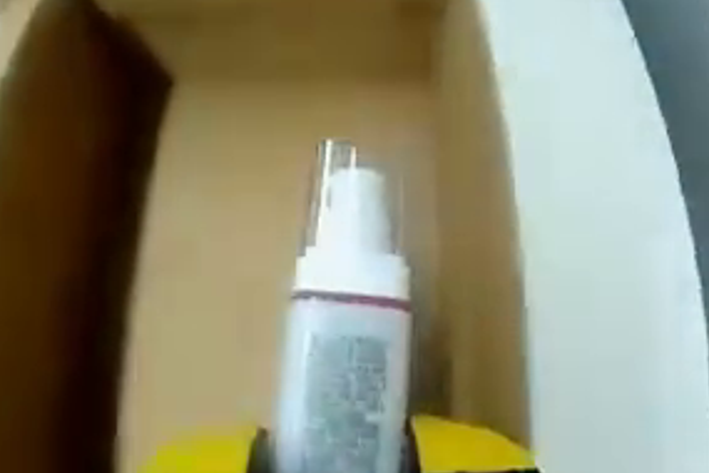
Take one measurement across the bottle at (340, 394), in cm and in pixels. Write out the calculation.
Physical size ≈ 2.7 cm
Endpoints: (278, 392), (408, 397)
Apparent size = √((408 - 278)² + (397 - 392)²) = 130 px
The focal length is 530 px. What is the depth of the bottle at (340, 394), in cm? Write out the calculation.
Distance = focal length · physical size / apparent size = 530 · 2.7 / 130 = 11.0 cm
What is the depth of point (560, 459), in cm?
17.6
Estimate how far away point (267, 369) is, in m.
0.191
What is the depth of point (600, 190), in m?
0.226
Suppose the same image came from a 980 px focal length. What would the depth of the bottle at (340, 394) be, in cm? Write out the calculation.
Distance = focal length · physical size / apparent size = 980 · 2.7 / 130 = 20.4 cm
